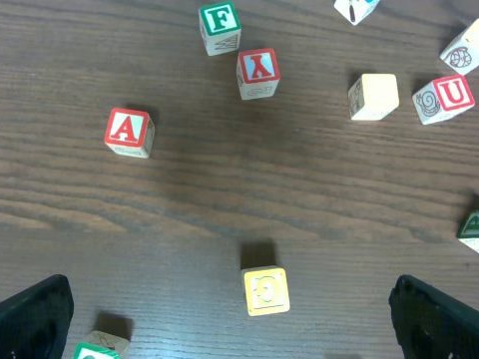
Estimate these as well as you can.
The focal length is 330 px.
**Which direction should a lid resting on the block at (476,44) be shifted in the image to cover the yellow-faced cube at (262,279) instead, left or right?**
Left

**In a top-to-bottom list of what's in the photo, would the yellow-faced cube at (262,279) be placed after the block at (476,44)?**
Yes

